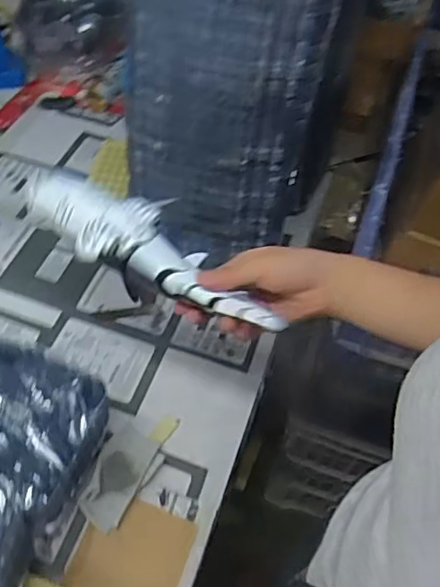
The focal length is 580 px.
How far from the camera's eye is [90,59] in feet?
3.620

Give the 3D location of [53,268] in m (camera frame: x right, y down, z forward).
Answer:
(-0.248, -0.037, 0.836)

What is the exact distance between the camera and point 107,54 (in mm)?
1197

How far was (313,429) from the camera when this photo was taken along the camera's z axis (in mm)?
1052

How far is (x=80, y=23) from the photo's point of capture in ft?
3.534

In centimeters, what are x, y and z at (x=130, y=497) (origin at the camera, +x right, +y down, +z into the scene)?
(-10.0, 22.1, 62.5)

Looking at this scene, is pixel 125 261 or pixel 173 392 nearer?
pixel 125 261

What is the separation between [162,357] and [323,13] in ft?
1.441

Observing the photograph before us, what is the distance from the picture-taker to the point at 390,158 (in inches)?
34.69

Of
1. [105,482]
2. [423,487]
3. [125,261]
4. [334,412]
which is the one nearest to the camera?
[423,487]

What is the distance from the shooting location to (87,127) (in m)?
1.043

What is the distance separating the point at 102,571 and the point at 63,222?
1.202ft

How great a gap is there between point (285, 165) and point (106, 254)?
9.79 inches

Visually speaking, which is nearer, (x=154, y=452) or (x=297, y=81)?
(x=297, y=81)

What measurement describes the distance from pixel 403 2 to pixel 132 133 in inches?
20.84

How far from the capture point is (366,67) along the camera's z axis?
93.2 centimetres

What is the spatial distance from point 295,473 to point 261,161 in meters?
0.822

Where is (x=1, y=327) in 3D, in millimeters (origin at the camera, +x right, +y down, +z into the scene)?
(-294, 45, 750)

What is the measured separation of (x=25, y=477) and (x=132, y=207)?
0.970ft

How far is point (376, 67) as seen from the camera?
961 millimetres

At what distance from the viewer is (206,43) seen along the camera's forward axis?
56.4 cm

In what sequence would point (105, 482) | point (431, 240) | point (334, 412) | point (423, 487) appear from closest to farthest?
point (423, 487) < point (105, 482) < point (431, 240) < point (334, 412)
